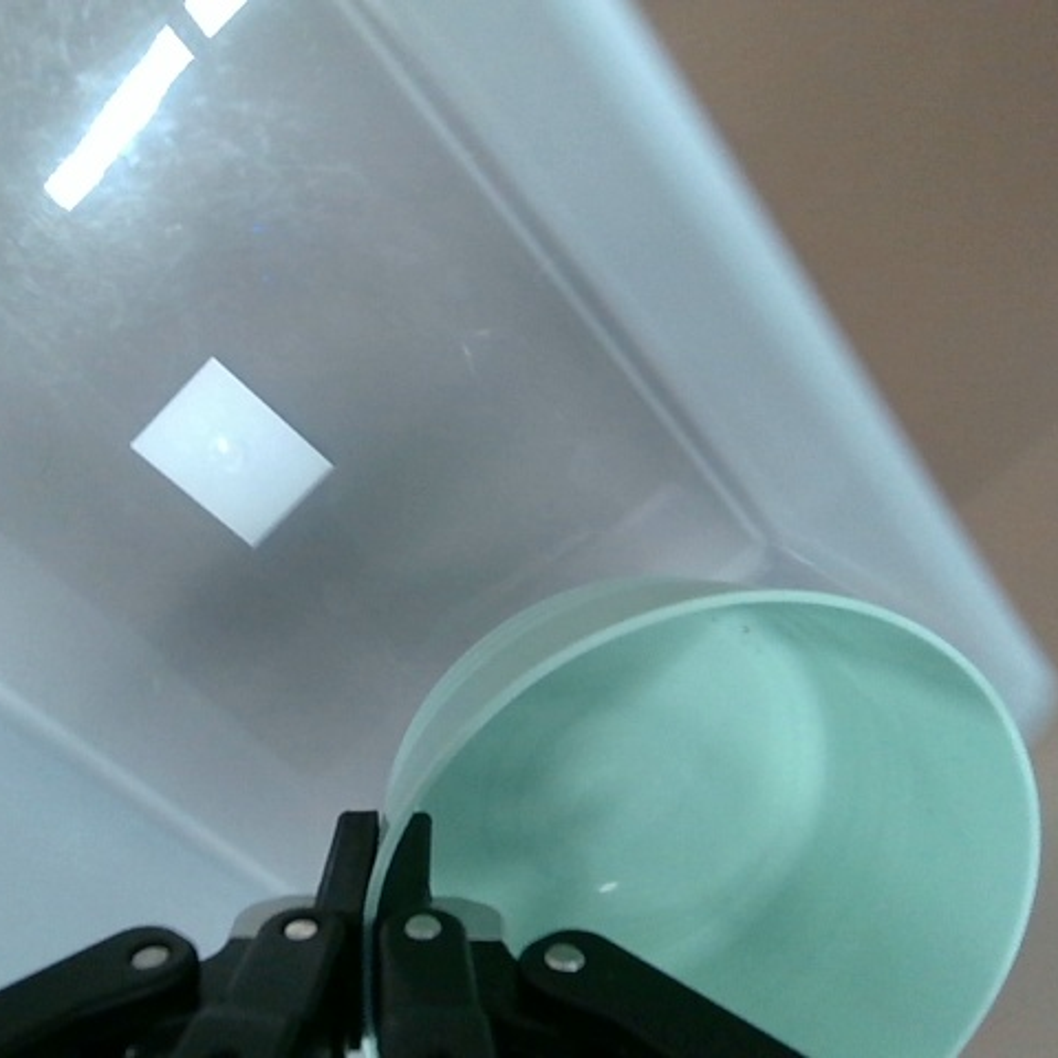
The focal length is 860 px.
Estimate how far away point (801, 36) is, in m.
0.230
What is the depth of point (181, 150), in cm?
21.6
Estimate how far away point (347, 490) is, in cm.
25.6
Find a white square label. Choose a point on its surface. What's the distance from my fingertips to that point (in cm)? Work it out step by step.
Where the fingertips would meet: pixel (383, 861), depth ≈ 16.4 cm
White square label: pixel (230, 450), depth ≈ 24.6 cm
Forward = object depth - fingertip depth = 24.6 - 16.4 = 8.2 cm
Right of the fingertips ≈ -4.9 cm
Down from the fingertips ≈ -8.8 cm
Straight-line distance = sqrt(forward^2 + right^2 + down^2) = sqrt(8.2^2 + (-4.9)^2 + (-8.8)^2) = 13.0 cm
